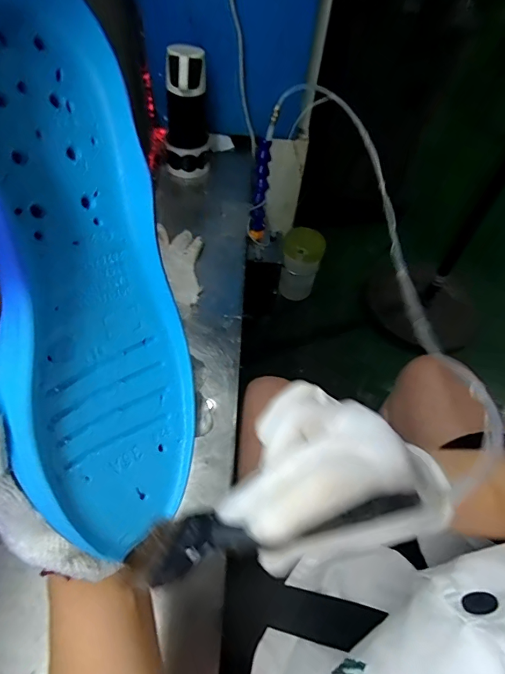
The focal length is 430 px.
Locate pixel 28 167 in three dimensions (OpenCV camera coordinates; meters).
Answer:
(-0.091, -0.069, 0.175)

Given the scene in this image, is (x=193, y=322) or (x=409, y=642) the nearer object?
(x=409, y=642)

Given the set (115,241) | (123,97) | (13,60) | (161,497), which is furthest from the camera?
(161,497)

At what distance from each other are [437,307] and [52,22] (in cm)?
152.5

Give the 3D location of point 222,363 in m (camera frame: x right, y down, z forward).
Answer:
(-0.042, 0.037, 0.599)

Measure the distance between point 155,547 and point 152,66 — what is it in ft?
2.684

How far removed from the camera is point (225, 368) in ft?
1.952

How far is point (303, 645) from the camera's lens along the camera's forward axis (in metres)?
0.323

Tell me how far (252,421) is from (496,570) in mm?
352

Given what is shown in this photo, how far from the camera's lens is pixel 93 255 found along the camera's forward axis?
20.2cm

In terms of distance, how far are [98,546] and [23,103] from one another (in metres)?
0.197

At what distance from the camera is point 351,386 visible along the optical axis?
140.9 cm

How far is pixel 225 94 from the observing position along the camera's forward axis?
821 millimetres

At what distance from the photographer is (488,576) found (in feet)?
0.777

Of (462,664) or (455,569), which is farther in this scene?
(455,569)

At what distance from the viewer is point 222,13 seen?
70.8 cm

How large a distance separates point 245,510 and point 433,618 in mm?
120

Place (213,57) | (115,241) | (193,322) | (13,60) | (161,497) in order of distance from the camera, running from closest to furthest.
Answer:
(13,60) < (115,241) < (161,497) < (193,322) < (213,57)

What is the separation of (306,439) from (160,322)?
0.339ft

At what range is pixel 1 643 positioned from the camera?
40.8cm

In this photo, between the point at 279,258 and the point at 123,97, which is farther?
the point at 279,258

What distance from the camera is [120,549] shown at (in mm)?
217

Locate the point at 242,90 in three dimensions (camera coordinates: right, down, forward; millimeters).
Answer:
(-19, -472, 817)
